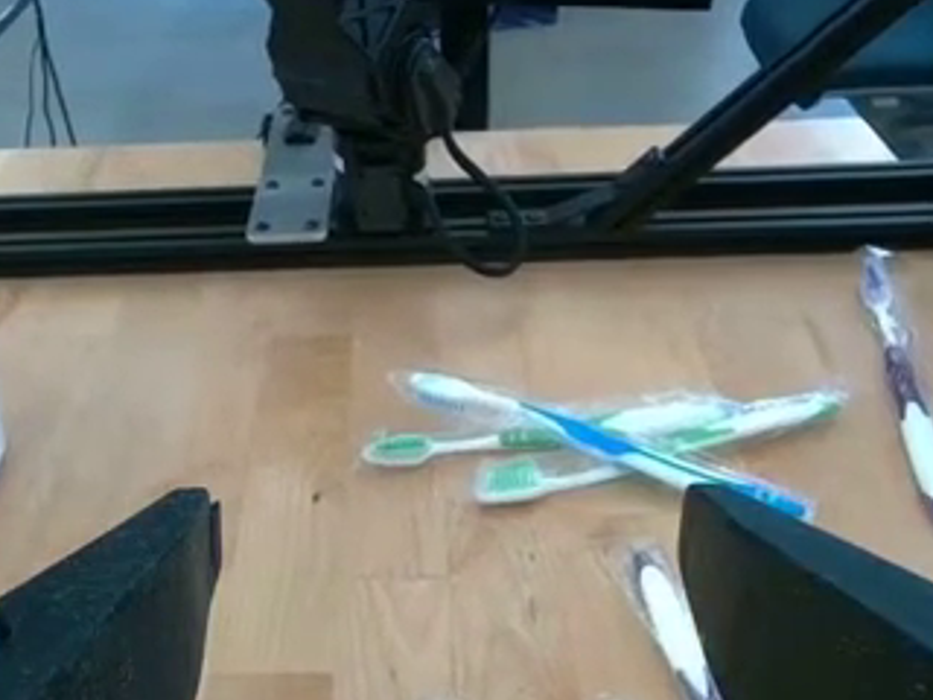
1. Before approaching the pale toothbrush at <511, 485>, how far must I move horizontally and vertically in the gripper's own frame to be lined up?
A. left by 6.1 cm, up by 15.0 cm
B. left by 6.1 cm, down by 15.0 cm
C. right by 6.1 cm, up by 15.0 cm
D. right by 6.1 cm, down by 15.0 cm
D
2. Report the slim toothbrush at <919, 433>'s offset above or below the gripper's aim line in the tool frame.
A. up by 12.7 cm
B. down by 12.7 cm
B
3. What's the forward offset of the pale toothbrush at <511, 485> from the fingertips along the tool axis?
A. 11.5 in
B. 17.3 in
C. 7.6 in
A
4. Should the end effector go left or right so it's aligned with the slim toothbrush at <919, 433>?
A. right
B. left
A
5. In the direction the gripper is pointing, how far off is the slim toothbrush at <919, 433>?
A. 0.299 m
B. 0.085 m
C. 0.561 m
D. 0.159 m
A
